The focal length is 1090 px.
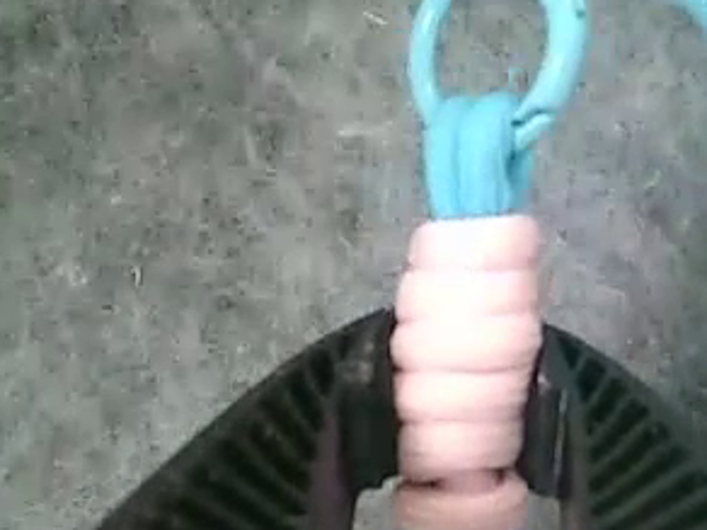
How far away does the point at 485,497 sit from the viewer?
123mm

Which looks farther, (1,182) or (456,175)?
(1,182)

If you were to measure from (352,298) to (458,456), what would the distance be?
0.270ft

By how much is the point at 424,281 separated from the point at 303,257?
0.259 feet

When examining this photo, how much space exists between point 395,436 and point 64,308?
97 millimetres

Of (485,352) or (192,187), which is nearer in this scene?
(485,352)

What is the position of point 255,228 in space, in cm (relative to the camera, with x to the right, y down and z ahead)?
(-1.7, -0.7, 20.1)

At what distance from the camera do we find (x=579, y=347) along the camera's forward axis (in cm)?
12.4

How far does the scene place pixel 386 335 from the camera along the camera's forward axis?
12.8 centimetres

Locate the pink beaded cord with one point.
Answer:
(468, 335)

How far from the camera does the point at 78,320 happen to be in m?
0.203

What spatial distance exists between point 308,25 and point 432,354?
3.71 inches

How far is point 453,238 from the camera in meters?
0.123

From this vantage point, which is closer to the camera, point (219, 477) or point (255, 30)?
point (219, 477)

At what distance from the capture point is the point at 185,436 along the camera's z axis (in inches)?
8.01

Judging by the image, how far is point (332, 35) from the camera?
0.650ft

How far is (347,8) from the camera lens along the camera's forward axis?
0.649 ft

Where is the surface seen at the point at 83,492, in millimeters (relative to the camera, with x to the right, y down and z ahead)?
(-46, 39, 205)
